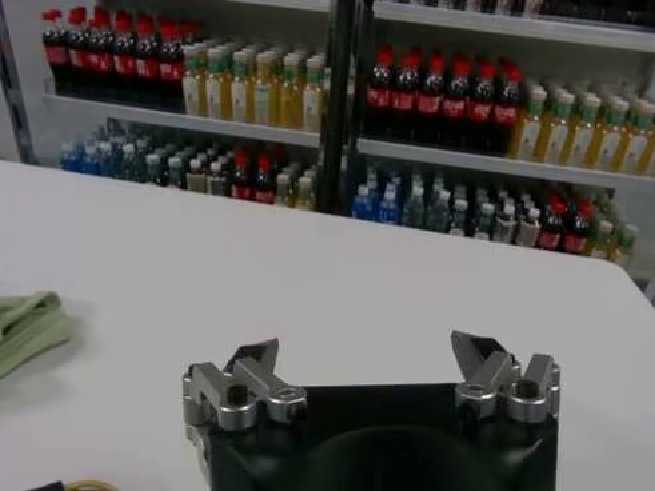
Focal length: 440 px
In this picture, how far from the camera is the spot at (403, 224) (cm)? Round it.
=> ~136 cm
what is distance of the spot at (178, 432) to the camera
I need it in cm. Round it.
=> ~30 cm
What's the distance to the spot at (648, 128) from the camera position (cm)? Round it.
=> ~112 cm
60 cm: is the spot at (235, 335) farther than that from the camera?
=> nope
